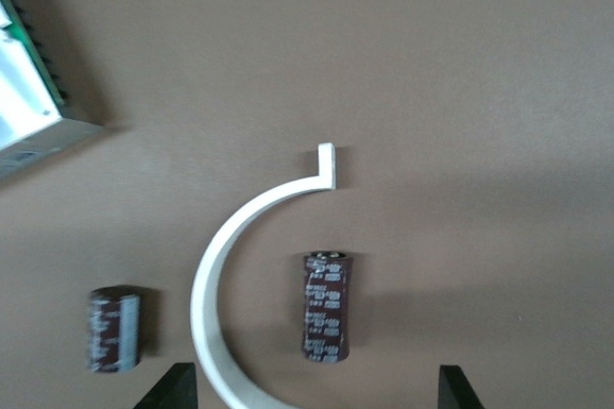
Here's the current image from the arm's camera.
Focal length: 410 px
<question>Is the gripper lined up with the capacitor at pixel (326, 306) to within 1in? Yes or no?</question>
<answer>Yes.</answer>
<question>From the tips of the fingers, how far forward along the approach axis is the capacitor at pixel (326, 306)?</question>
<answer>Roughly 7.3cm.</answer>
